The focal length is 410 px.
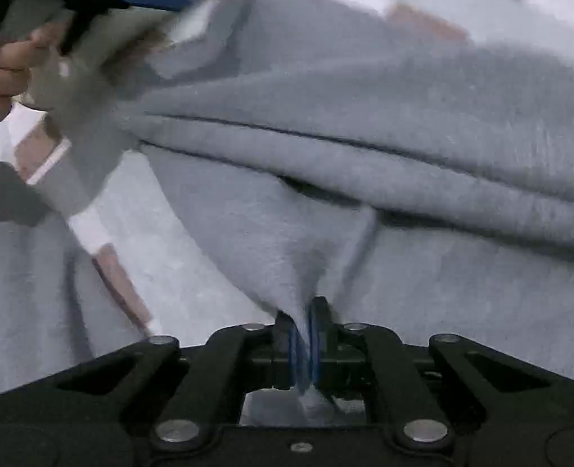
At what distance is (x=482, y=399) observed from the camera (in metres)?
0.063

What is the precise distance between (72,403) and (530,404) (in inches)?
3.13

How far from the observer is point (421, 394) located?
0.068 m

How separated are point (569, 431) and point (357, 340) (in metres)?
0.057

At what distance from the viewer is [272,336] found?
0.347 ft

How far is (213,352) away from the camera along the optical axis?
0.285 ft

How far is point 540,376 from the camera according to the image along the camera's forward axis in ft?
0.225

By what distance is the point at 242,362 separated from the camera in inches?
3.51

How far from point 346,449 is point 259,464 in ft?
0.043

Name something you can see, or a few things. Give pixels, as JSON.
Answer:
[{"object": "grey fleece garment", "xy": [475, 139]}]

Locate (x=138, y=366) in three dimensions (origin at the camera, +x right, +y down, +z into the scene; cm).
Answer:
(-3.0, 2.7, 7.8)

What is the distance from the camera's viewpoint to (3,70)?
198mm

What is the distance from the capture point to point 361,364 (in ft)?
0.299

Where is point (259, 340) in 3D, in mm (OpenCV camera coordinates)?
(-7, 27, 101)

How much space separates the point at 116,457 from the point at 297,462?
26 mm
